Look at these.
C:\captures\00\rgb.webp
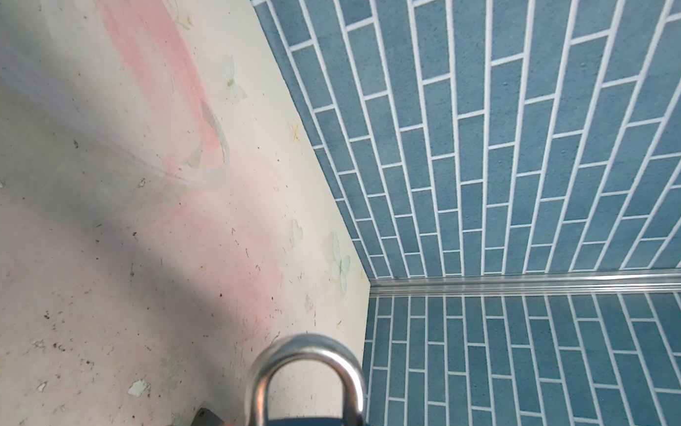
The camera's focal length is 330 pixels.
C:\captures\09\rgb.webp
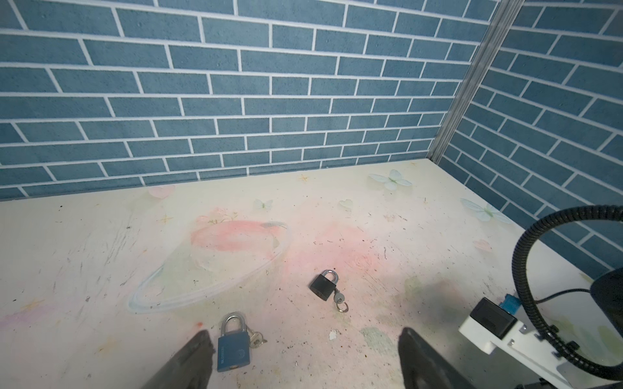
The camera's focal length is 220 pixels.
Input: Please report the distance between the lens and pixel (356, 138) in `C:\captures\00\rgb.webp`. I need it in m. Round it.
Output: about 0.57 m
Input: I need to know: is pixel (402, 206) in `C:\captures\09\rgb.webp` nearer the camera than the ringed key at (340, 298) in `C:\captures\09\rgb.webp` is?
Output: no
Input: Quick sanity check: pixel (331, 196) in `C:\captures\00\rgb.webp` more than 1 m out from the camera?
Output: no
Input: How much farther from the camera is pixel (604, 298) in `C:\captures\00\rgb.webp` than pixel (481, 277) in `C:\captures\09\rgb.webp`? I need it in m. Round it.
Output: 0.32 m
